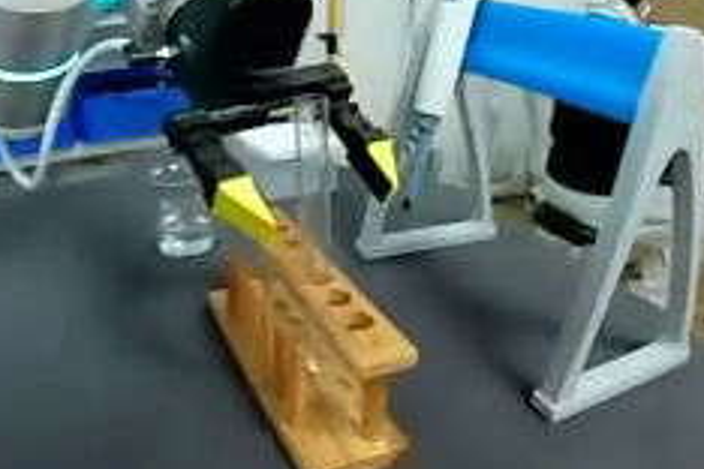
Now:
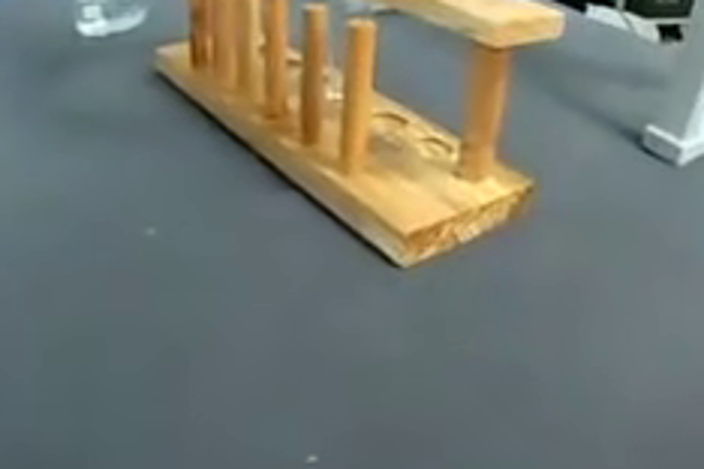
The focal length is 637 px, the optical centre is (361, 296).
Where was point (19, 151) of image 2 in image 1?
[105, 364]
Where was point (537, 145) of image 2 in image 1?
[437, 404]
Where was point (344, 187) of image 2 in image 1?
[287, 434]
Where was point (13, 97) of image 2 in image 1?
[104, 310]
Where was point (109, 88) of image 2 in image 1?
[172, 316]
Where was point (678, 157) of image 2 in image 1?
[552, 417]
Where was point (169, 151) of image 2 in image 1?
[200, 385]
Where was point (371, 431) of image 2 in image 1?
out of view
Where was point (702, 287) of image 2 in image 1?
out of view
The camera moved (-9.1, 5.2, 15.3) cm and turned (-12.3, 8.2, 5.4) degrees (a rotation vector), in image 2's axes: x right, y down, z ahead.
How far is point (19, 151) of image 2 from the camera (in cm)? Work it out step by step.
Same point in image 1: (105, 364)
Lens distortion: too large to triangulate
Depth by eye ≈ 28.7 cm
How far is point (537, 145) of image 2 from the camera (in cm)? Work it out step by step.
Same point in image 1: (437, 404)
Lens distortion: too large to triangulate
Depth by eye ≈ 30.3 cm
